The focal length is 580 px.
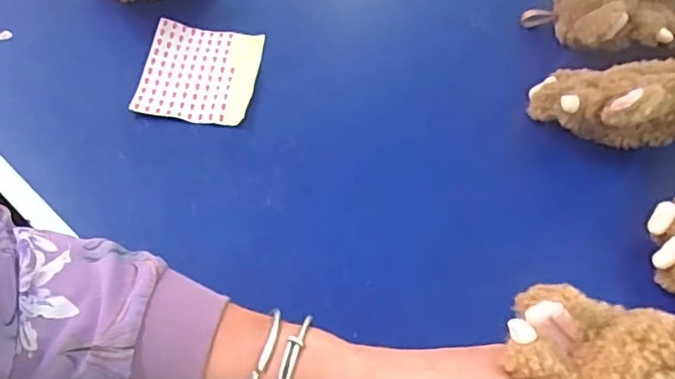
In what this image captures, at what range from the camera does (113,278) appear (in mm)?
307

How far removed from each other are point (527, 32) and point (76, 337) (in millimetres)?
502

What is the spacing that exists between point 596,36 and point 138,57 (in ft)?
1.286

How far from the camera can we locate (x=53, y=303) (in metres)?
0.291

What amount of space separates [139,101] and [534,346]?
0.349 metres

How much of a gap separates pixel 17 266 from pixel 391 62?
366 mm

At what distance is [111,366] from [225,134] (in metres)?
0.230

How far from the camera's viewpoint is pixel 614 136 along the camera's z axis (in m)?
0.493

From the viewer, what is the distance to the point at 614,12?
0.535 meters

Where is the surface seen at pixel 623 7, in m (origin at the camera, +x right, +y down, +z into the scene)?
(0.228, -0.149, 0.538)

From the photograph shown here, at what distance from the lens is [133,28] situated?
0.519 m

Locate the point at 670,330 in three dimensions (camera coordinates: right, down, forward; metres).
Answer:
(0.146, 0.065, 0.290)

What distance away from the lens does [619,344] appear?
0.289 metres

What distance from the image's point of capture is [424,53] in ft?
1.827

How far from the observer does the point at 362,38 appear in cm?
56.0

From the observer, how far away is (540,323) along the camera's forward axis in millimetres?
296

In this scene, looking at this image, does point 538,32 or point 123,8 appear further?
point 538,32

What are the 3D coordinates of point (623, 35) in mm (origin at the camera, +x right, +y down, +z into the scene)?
(240, -132, 564)

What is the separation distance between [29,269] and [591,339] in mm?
291
